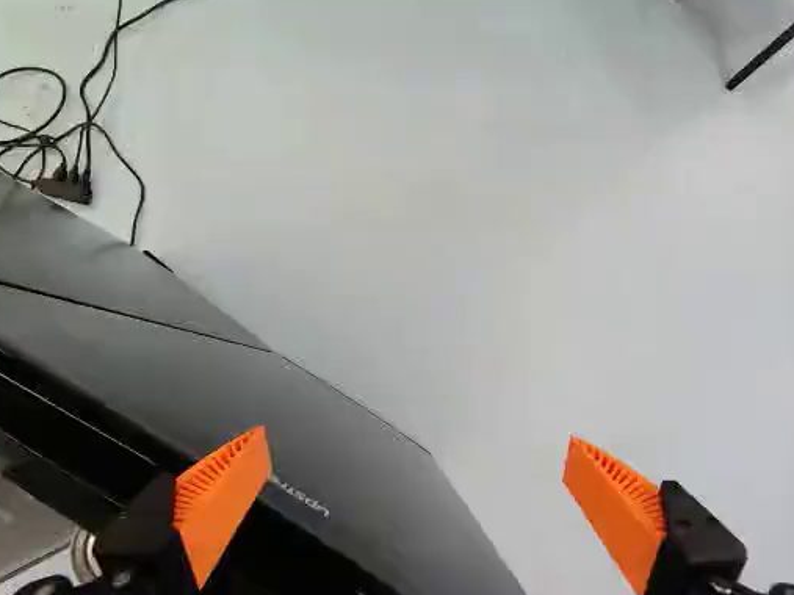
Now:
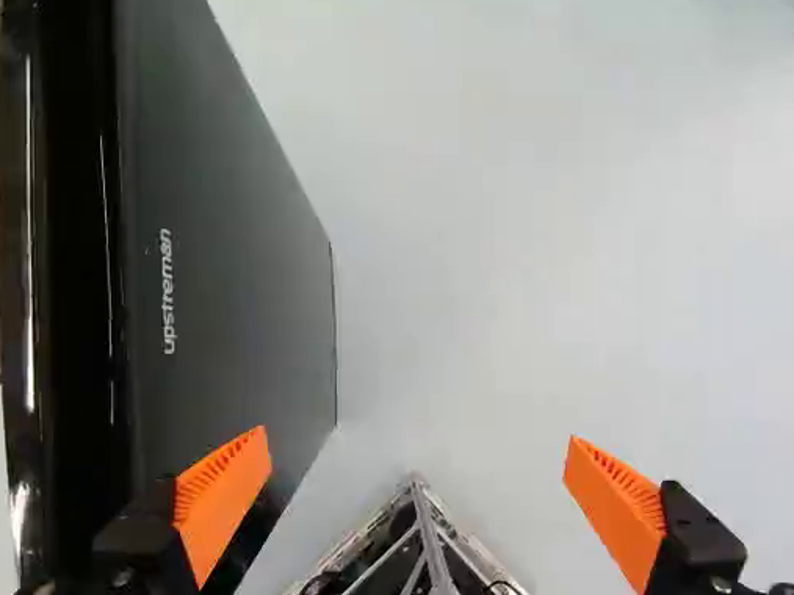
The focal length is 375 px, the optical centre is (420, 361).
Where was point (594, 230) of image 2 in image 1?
[546, 306]
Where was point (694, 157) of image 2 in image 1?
[633, 220]
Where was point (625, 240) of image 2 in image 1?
[578, 310]
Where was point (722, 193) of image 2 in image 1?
[667, 250]
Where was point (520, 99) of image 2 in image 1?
[456, 192]
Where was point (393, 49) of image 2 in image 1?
[327, 163]
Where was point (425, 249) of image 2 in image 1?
[381, 349]
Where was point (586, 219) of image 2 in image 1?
[537, 296]
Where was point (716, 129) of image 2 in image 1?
[650, 190]
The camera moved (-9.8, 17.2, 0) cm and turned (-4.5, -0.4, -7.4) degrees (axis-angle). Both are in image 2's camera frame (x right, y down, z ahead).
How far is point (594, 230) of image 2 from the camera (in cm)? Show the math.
Match in image 1: (546, 306)
Lens distortion: small
Corrected for the turn = (546, 306) rotated by (4.5, 0.4, 7.4) degrees = (559, 293)
Disparity in y = 293 - 230 = 63 px
Pixels from centre = 293 - 361 = -68 px
Depth = (focal length · move down - pixels from centre · move ahead) / disparity = (375 · 17.2 - (-68) · 0) / 63 = (6450 - 0) / 63 = 6450 / 63 = 102.4 cm
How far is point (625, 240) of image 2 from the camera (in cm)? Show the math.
Match in image 1: (578, 310)
Lens distortion: small
Corrected for the turn = (578, 310) rotated by (4.5, 0.4, 7.4) degrees = (590, 301)
Disparity in y = 301 - 240 = 61 px
Pixels from centre = 301 - 361 = -60 px
Depth = (focal length · move down - pixels from centre · move ahead) / disparity = (375 · 17.2 - (-60) · 0) / 61 = (6450 - 0) / 61 = 6450 / 61 = 105.7 cm
